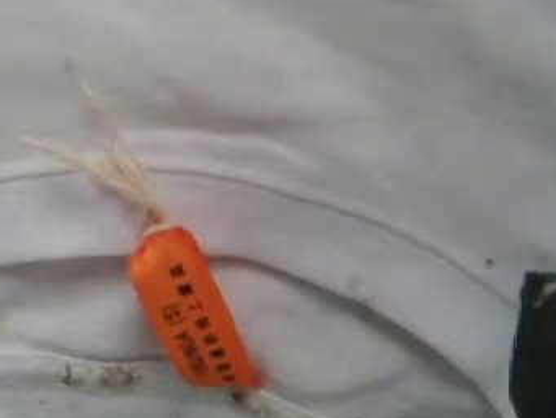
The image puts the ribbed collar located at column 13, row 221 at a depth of 17 cm.
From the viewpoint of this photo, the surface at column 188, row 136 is 16 cm away.
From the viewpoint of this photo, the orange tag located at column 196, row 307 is 16 cm away.
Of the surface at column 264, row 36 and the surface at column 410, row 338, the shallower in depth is the surface at column 264, row 36.
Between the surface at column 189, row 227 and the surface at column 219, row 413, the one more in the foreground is the surface at column 189, row 227.
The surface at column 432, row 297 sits 17 cm from the camera.
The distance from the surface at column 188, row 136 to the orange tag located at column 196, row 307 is 3 cm.
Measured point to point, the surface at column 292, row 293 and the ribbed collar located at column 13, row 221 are 6 cm apart.
